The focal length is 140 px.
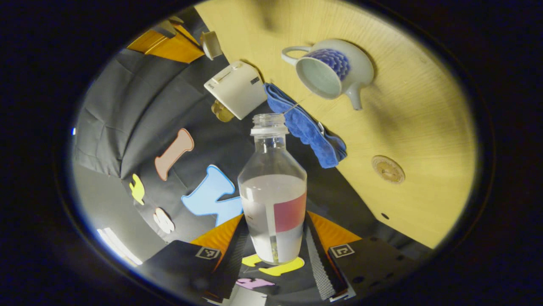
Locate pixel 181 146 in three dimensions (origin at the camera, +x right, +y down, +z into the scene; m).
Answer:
(-0.454, -0.051, 0.571)

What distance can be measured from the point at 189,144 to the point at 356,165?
2.292 ft

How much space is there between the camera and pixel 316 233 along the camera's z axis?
0.294 ft

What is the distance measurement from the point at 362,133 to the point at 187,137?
0.695 m

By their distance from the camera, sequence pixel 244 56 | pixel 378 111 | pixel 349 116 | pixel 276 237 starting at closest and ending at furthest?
pixel 276 237
pixel 378 111
pixel 349 116
pixel 244 56

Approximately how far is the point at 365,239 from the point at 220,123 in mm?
621

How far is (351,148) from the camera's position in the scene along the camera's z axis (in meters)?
0.324

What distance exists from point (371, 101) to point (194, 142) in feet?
2.220

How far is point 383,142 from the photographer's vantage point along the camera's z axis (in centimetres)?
19.2

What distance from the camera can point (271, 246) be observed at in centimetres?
10.2

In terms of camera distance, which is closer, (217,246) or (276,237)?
(217,246)

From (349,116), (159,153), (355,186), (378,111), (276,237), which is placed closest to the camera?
(276,237)

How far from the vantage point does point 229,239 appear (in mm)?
84

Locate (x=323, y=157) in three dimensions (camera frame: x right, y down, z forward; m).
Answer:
(0.172, 0.008, 0.435)

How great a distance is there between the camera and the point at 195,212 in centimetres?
55.3

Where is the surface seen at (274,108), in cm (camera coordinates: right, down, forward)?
(0.7, -17.9, 43.0)

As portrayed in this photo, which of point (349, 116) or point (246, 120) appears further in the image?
point (246, 120)

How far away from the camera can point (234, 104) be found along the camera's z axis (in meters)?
0.436

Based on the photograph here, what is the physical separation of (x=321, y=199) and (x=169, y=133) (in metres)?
0.863

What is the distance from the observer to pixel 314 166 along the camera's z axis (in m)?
0.527

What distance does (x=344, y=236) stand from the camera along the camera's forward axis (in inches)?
3.02

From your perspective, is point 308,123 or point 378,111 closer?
point 378,111

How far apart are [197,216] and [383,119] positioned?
802mm
